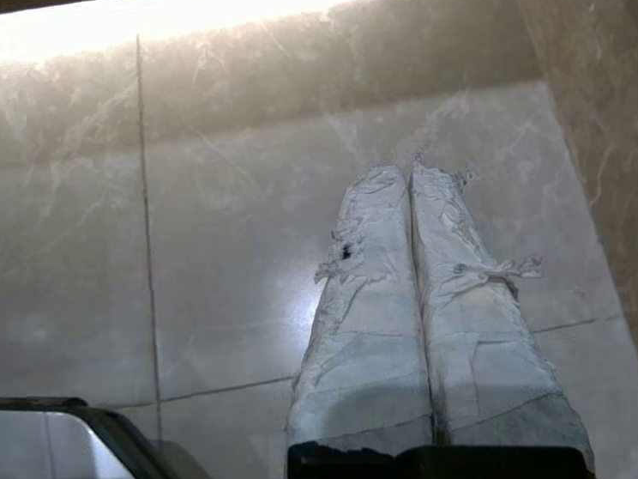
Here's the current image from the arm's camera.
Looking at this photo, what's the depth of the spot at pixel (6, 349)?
About 68.9 centimeters
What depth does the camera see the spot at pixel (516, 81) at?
About 75.2 centimeters
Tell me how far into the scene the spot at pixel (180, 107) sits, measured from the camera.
About 77.4 centimeters
